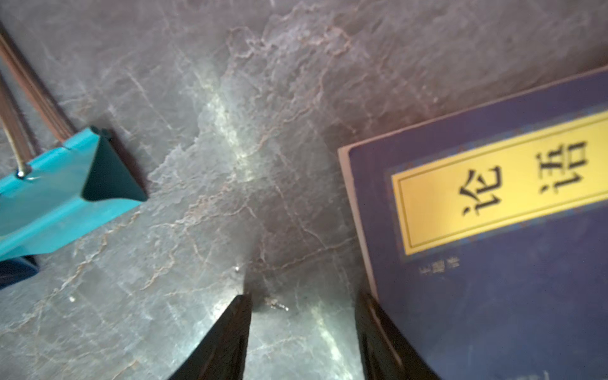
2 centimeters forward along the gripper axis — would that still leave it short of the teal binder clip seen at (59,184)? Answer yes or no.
no
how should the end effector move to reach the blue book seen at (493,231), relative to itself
7.0 centimeters to the right, 4.0 centimeters up and 0.1 centimeters forward in the hand's frame.
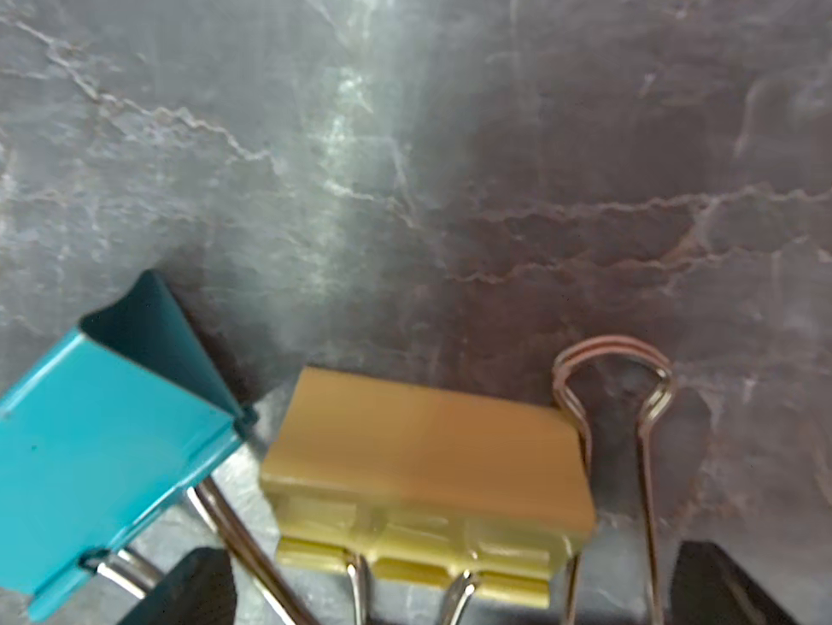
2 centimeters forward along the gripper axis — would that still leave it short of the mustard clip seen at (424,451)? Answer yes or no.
no
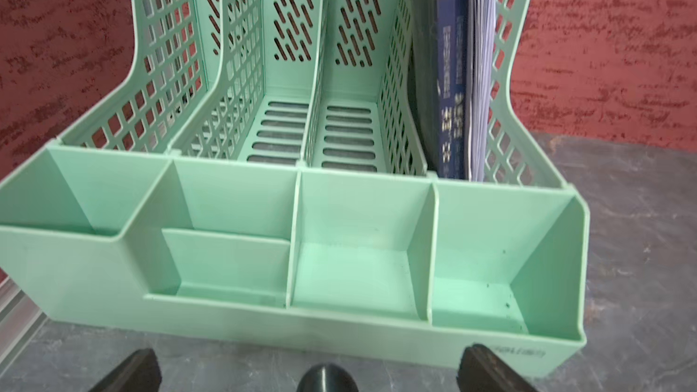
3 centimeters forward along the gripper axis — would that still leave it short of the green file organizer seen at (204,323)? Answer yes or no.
yes
